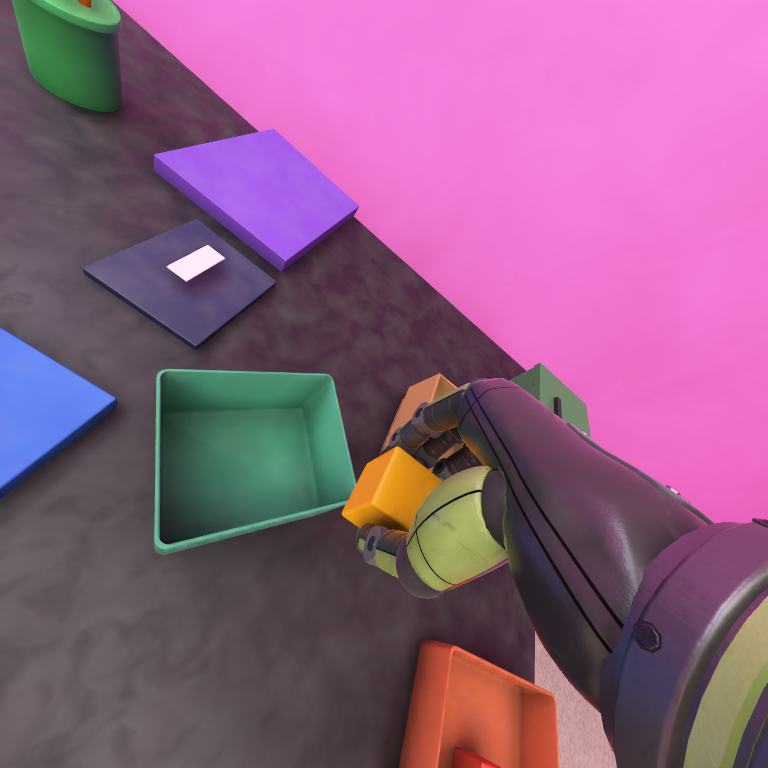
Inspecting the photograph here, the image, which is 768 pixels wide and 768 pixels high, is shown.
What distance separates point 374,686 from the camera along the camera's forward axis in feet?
0.978

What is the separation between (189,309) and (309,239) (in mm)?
235

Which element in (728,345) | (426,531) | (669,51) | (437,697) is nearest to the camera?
(426,531)

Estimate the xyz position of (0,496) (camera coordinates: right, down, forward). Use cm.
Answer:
(-27.6, 8.1, 22.1)

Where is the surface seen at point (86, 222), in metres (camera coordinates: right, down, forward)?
(-0.335, -0.182, 0.346)

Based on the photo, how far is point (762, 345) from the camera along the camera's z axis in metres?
0.788

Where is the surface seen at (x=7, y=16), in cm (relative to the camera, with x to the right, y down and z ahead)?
(-50.3, -49.1, 41.1)

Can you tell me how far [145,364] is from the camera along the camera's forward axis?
31.5 cm

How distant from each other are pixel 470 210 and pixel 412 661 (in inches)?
35.85

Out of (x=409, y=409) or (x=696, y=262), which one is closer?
(x=409, y=409)

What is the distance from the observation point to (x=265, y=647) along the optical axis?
0.877 feet

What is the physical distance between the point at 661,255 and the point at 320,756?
3.473 ft

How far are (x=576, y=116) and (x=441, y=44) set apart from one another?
1.020 feet

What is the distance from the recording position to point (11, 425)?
23.1cm

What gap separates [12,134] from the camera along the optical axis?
34.5 cm

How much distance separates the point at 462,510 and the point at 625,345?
1.076 meters

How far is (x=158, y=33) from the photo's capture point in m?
0.774

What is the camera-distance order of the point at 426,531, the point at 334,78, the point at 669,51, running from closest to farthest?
the point at 426,531
the point at 669,51
the point at 334,78

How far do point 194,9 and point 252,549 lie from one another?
1161mm

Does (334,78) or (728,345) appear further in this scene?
(728,345)

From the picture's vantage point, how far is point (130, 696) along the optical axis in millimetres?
217

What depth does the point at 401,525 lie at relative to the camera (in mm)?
155
